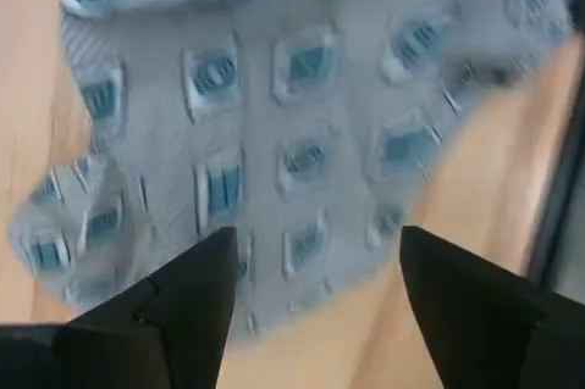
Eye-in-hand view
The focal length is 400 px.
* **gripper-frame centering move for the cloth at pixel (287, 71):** Left: 0.011 m and up: 0.040 m.
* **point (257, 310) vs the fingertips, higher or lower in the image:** Lower.
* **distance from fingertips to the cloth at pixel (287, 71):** 0.073 m.
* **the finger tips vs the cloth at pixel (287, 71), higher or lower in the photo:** Lower.
